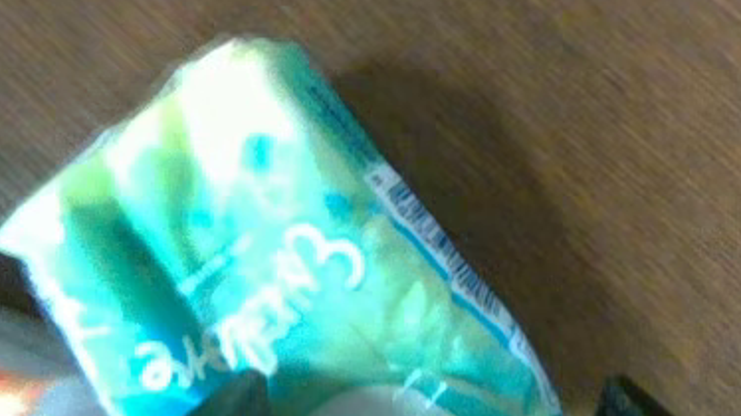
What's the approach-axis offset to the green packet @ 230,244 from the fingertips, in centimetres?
0.5 centimetres.
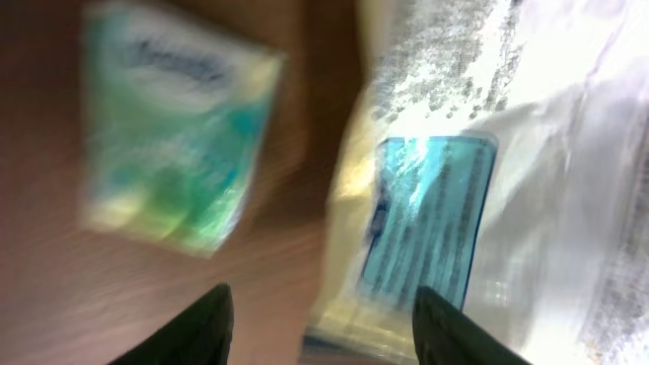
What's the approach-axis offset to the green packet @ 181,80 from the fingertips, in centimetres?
3.3 centimetres.
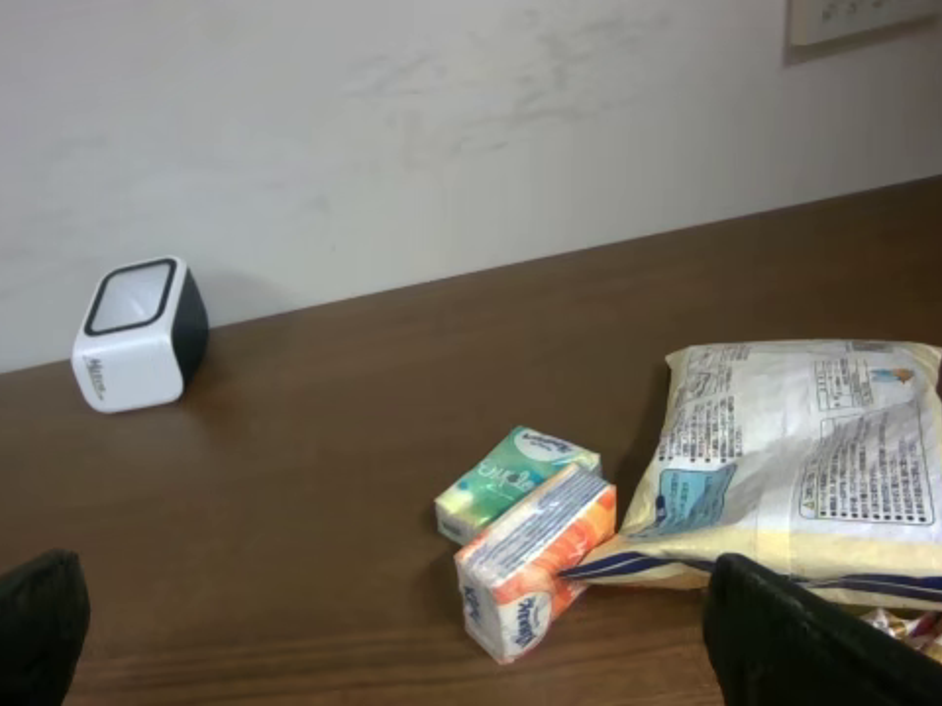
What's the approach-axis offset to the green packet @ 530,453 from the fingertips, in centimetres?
20.9 centimetres.
